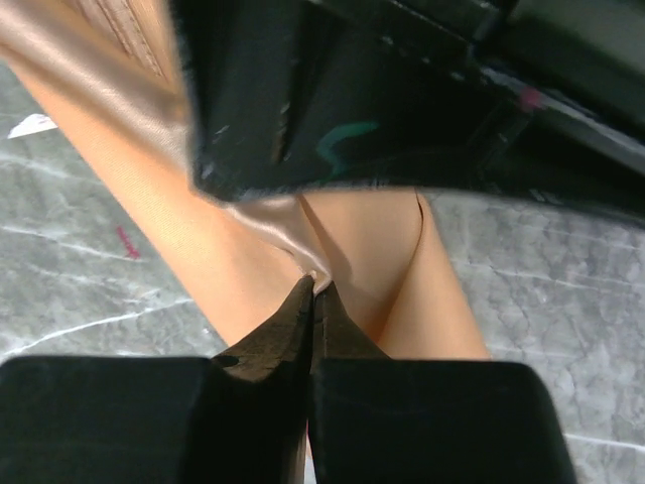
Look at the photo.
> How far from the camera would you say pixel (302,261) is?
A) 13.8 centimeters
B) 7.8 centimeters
A) 13.8 centimeters
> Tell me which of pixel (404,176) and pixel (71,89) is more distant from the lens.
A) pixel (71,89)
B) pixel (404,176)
A) pixel (71,89)
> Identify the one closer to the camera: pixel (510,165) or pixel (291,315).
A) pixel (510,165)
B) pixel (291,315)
A) pixel (510,165)
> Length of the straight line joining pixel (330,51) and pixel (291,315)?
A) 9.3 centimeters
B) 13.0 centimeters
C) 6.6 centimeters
C) 6.6 centimeters
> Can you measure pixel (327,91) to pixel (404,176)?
2.2 centimeters.
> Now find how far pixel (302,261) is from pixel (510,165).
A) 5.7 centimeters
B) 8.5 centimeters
B) 8.5 centimeters
